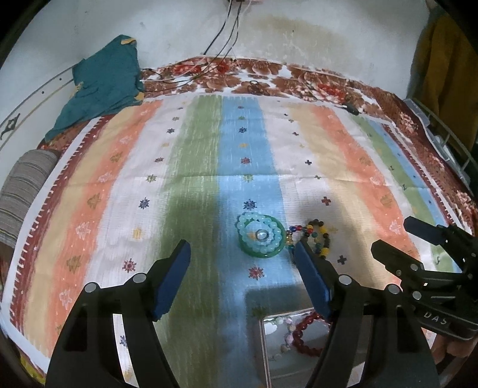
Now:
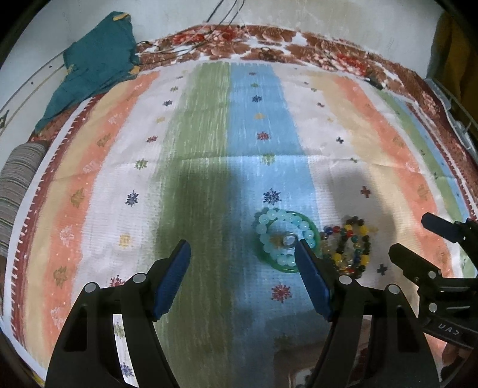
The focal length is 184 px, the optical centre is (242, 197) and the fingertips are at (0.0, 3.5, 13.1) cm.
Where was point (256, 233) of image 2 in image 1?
[237, 229]
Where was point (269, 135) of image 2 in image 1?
[250, 159]
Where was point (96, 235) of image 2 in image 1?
[112, 230]
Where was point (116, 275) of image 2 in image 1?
[129, 259]
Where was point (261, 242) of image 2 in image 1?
[240, 234]
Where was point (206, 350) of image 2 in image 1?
[198, 314]
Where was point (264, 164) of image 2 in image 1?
[244, 182]
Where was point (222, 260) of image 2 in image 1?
[211, 246]
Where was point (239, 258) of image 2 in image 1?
[224, 245]
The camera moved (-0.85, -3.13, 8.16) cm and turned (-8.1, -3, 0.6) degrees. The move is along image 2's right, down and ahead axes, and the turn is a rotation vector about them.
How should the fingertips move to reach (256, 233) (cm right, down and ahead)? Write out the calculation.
Same point in image 1: (237, 229)
Lens distortion: small
Corrected for the turn = (237, 229) rotated by (8.1, 3, -0.6) degrees = (247, 203)
Parallax in y = 203 - 233 = -30 px
Pixels from centre = 203 - 197 = 6 px
Depth = (focal length * move down - pixels from centre * move ahead) / parallax = (184 * (-3.13) - 6 * 8.16) / (-30) = (-575.92 - 48.96) / (-30) = -624.88 / (-30) = 20.8 cm
Right of the camera = (x - centre x) * depth / focal length = (256 - 242) * 20.8 / 184 = 1.6 cm
Down from the camera = (y - centre y) * depth / focal length = (233 - 197) * 20.8 / 184 = 4.1 cm
From the fingertips = (right, down, depth) - fingertips = (1.6, 4.1, 20.8) - (0.0, 3.5, 13.1) = (1.6, 0.6, 7.7) cm
Would closing now pinch that exact spot? no
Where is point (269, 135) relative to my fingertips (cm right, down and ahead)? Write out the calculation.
Same point in image 1: (250, 159)
Lens distortion: small
Corrected for the turn = (250, 159) rotated by (8.1, 3, -0.6) degrees = (260, 131)
Parallax in x = 260 - 269 = -9 px, too small to triangulate
Depth by eye ≈ 28.4 cm
Right of the camera ≈ 4.4 cm
Down from the camera ≈ -10.1 cm
From the fingertips = (right, down, depth) - fingertips = (4.4, -10.1, 28.4) - (0.0, 3.5, 13.1) = (4.4, -13.6, 15.3) cm
Would closing now pinch that exact spot? no
